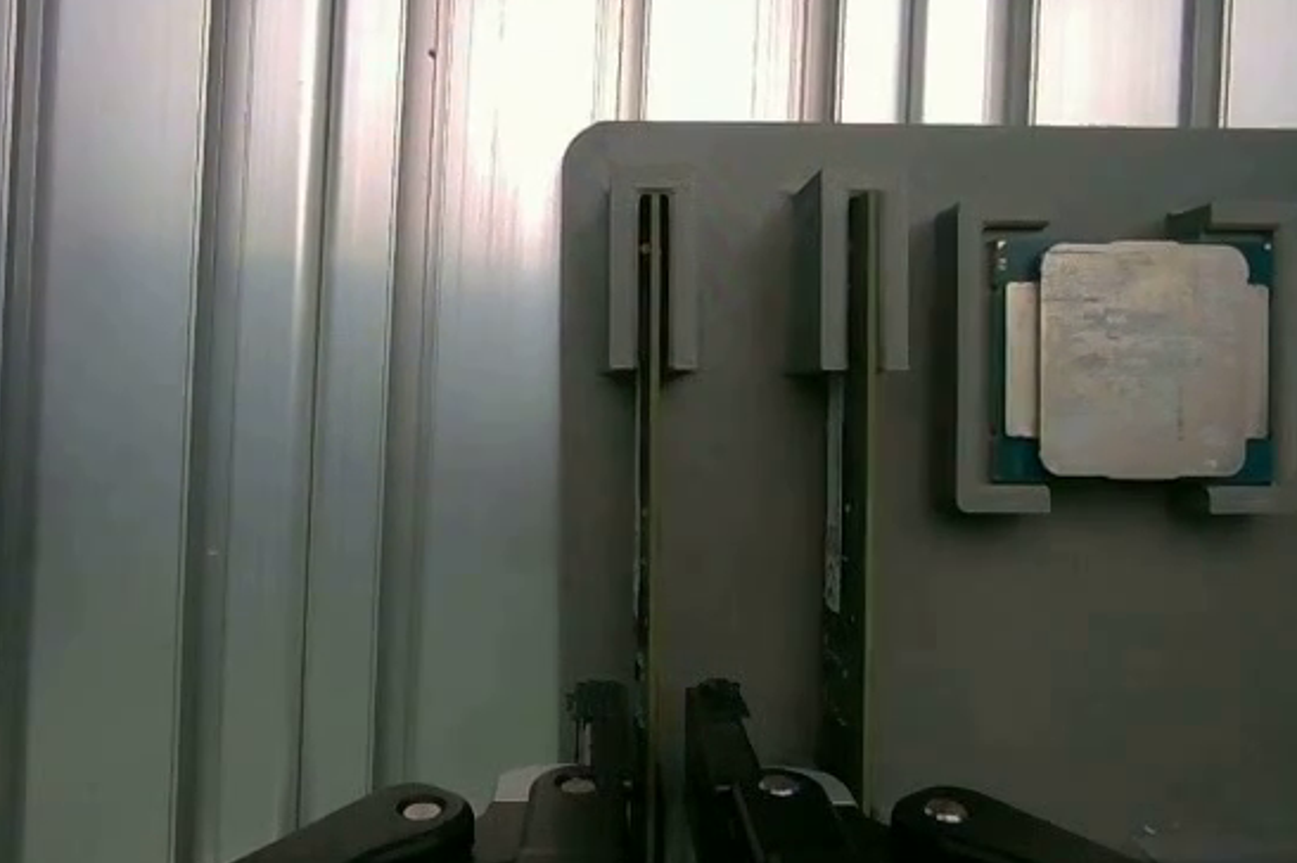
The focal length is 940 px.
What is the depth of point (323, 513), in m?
0.188
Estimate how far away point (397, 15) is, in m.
0.191
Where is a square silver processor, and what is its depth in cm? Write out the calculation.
Pixel: (1151, 325)
Opposite edges: (1152, 243), (1152, 477)
Span in pixels = 477 - 243 = 234 px
Physical span ≈ 4.3 cm
Depth = focal length × physical span / span in pixels = 940 × 4.3 / 234 = 17.3 cm
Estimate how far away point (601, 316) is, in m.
0.184
